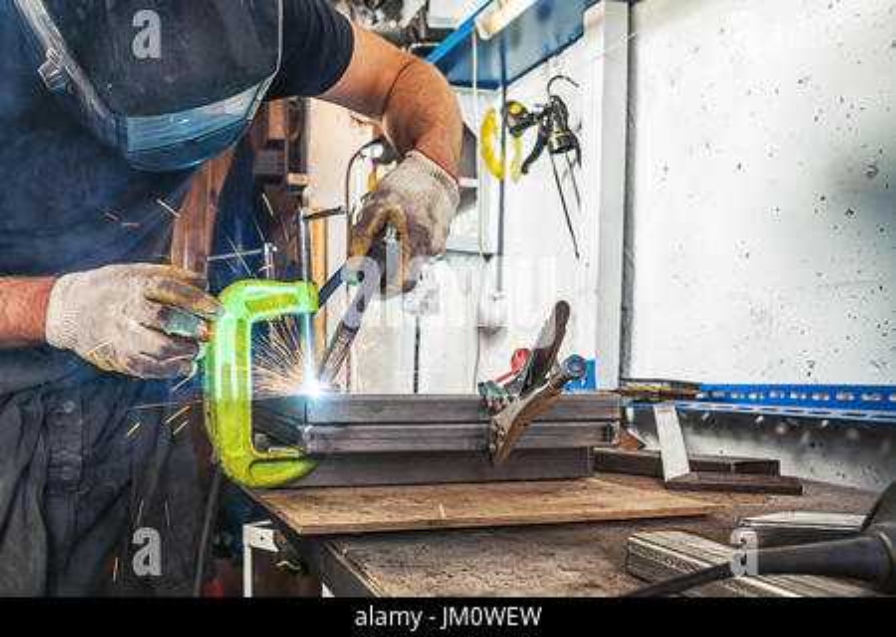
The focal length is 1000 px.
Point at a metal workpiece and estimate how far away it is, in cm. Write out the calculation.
Position in the image: (435, 436)
Endpoints: (255, 424), (618, 440)
Size in the image = √((618 - 255)² + (440 - 424)²) = 363 px
Physical size ≈ 38.2 cm
Depth = focal length × physical size / size in the image = 1000 × 38.2 / 363 = 105.2 cm
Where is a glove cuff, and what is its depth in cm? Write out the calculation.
Position in the image: (62, 315)
Endpoints: (60, 349), (66, 275)
Size in the image = √((66 - 60)² + (349 - 275)²) = 74 px
Physical size ≈ 8.2 cm
Depth = focal length × physical size / size in the image = 1000 × 8.2 / 74 = 110.8 cm
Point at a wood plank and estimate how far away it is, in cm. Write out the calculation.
Position in the image: (468, 506)
Endpoints: (269, 510), (719, 506)
Size in the image = √((719 - 269)² + (510 - 506)²) = 450 px
Physical size ≈ 42.8 cm
Depth = focal length × physical size / size in the image = 1000 × 42.8 / 450 = 95.1 cm
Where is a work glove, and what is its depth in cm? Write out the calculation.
Position in the image: (132, 319)
Endpoints: (48, 313), (220, 317)
Size in the image = √((220 - 48)² + (317 - 313)²) = 172 px
Physical size ≈ 18.6 cm
Depth = focal length × physical size / size in the image = 1000 × 18.6 / 172 = 108.1 cm
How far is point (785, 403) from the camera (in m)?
1.34
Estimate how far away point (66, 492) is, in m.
1.23
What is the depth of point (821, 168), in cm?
137.9
